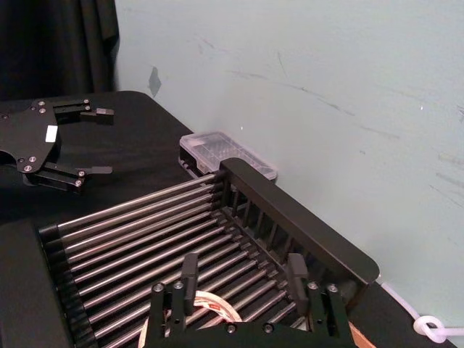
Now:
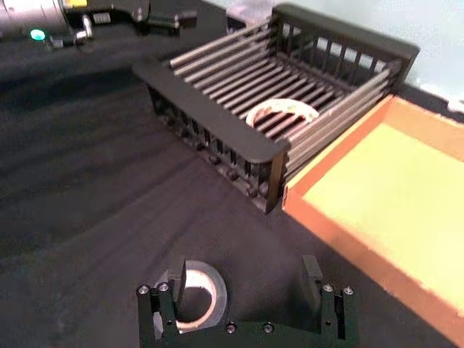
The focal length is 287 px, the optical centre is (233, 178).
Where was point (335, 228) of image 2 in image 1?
out of view
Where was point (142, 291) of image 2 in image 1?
on the gripper
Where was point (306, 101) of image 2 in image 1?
[240, 291]
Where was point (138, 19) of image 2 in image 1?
[26, 169]
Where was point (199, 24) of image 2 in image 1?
[152, 145]
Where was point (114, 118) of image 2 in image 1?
out of view
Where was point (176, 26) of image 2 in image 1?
[77, 184]
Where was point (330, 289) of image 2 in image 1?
on the gripper
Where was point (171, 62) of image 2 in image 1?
[61, 228]
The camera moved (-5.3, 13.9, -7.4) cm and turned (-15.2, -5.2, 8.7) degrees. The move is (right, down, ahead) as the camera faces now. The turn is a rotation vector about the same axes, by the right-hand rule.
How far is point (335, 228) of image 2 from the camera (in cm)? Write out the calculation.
Match in image 1: out of view, so can't triangulate
Depth by eye: about 25.0 cm
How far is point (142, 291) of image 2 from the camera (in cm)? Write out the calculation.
Match in image 1: it moves with the camera, so can't triangulate
Depth by eye: about 15.1 cm
